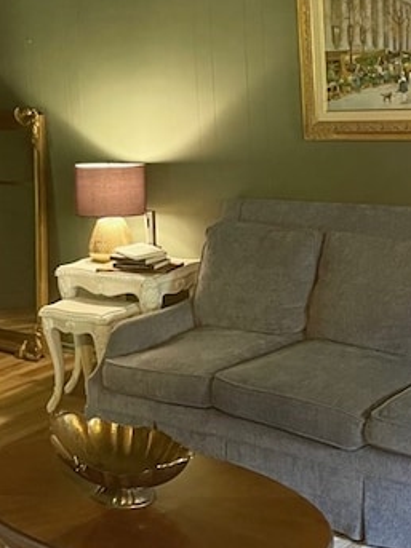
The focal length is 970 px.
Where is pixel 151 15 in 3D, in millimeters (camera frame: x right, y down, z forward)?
(-274, -1306, 4803)

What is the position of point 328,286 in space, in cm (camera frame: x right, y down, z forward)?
(50, 5, 398)

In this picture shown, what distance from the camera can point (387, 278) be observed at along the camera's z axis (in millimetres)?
3799

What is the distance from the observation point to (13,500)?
276cm

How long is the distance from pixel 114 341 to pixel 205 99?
1.37m

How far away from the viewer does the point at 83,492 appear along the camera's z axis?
2789 mm

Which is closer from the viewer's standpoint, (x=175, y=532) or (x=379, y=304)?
(x=175, y=532)

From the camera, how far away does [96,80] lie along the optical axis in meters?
5.13

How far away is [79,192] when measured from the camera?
4.79 metres

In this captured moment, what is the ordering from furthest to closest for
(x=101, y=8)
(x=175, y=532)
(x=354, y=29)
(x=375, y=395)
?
(x=101, y=8) → (x=354, y=29) → (x=375, y=395) → (x=175, y=532)

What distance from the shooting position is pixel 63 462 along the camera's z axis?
288cm

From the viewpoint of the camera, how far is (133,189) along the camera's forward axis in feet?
15.6

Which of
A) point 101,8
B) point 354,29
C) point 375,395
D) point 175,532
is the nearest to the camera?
point 175,532

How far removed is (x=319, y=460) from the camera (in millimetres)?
3334

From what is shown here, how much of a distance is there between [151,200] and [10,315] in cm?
137

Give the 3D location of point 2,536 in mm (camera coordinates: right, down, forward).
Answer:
(-558, 716, 2715)

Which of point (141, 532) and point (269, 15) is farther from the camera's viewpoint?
point (269, 15)

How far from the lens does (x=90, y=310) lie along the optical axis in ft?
14.9

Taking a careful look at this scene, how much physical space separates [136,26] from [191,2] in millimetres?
375

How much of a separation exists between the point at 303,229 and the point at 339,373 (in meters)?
0.88

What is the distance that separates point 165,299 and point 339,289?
1025 millimetres

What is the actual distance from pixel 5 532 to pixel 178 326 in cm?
168

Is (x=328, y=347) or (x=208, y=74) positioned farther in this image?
(x=208, y=74)
